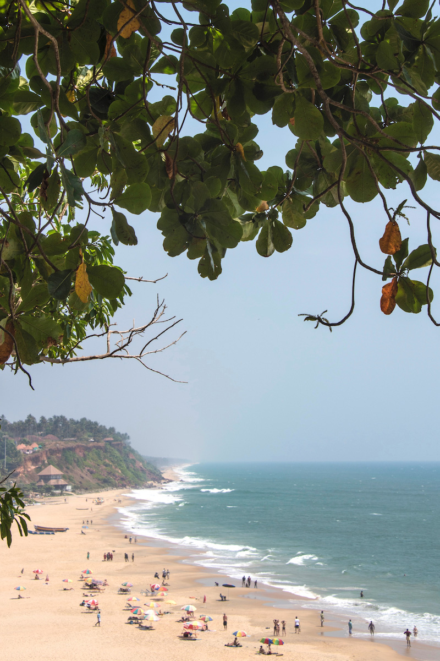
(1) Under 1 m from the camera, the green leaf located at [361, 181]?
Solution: No.
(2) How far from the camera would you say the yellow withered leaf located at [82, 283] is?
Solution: 2.44 m.
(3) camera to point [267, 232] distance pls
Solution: 2.68 m.
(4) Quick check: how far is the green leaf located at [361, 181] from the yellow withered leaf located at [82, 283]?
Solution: 1.08 m.
